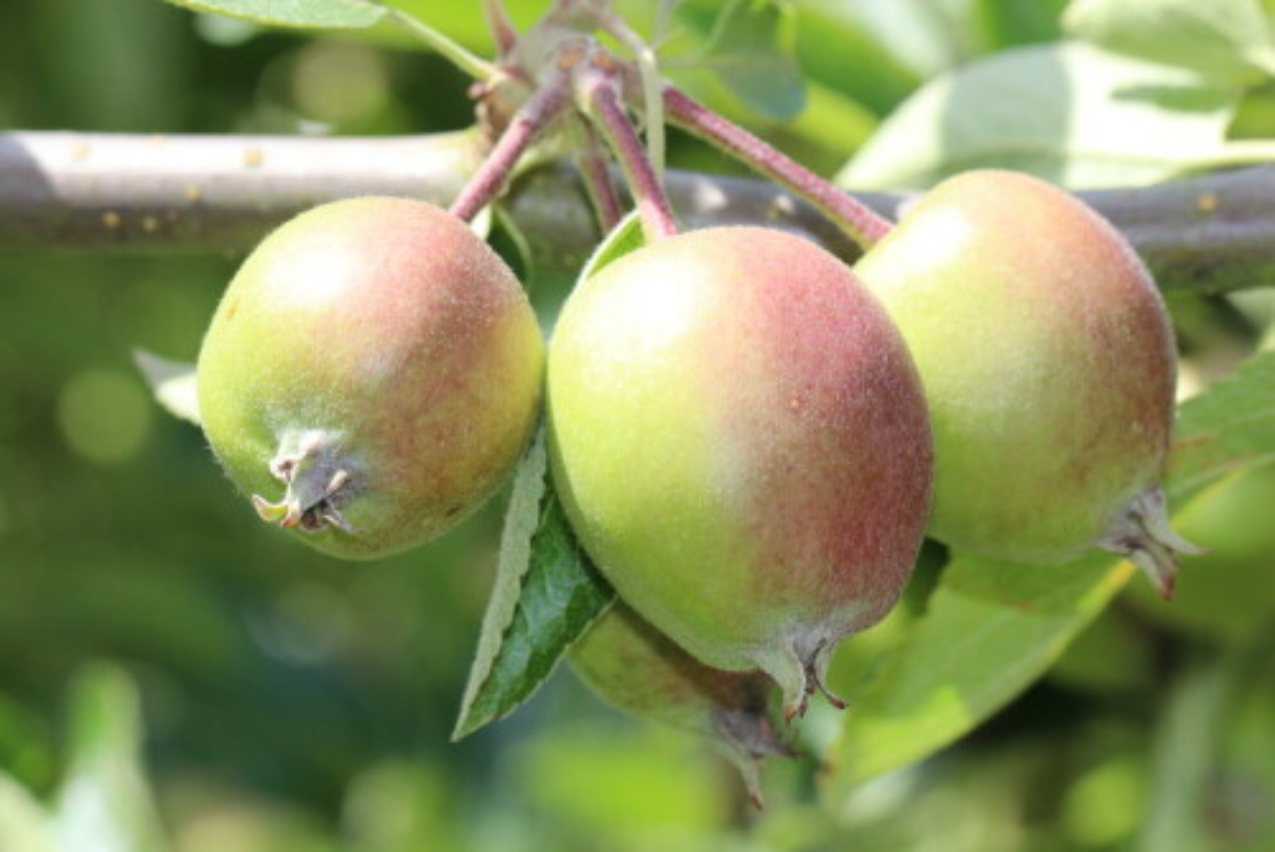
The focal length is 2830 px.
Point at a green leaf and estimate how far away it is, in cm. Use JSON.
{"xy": [539, 570], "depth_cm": 25.0}
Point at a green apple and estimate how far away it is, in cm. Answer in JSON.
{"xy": [743, 447], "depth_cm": 22.8}
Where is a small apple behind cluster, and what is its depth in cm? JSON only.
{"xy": [1034, 371], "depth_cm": 24.6}
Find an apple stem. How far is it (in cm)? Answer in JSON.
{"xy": [776, 167], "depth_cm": 27.0}
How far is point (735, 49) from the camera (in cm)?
30.9
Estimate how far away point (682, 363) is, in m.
0.231
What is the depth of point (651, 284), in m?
0.236
